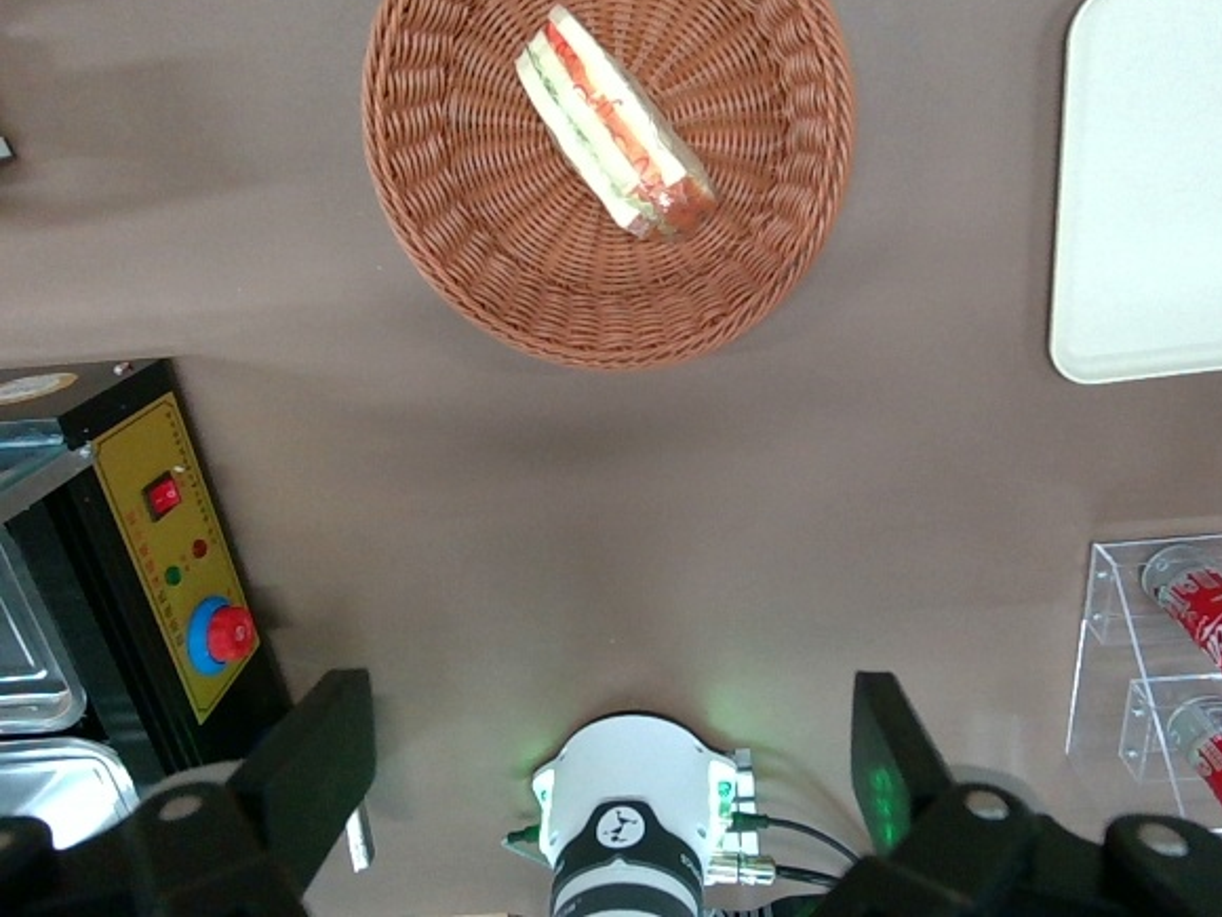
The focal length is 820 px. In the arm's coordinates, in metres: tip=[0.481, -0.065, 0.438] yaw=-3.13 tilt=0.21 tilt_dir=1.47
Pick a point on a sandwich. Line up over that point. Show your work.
Sandwich: pixel (614, 127)
Where the gripper would land: (672, 268)
Gap right in the image ≈ -0.028 m
Gap up in the image ≈ 0.094 m
Image right, in the arm's axes = (cos(yaw), sin(yaw)) = (cos(-3.13), sin(-3.13)) = (-1.000, -0.012)
Image up, in the arm's axes = (-sin(yaw), cos(yaw)) = (0.012, -1.000)
Move = gap right × image right + gap up × image up = -0.028 × (-1.000, -0.012) + 0.094 × (0.012, -1.000) = (0.029, -0.094) m
New position = tip + move = (0.481, -0.065) + (0.029, -0.094) = (0.510, -0.159) m
Length of the move = √(0.029² + (-0.094)²) = 0.098 m
Lined up before the move (within 0.02 m)? 0.098 ≥ 0.02, so no
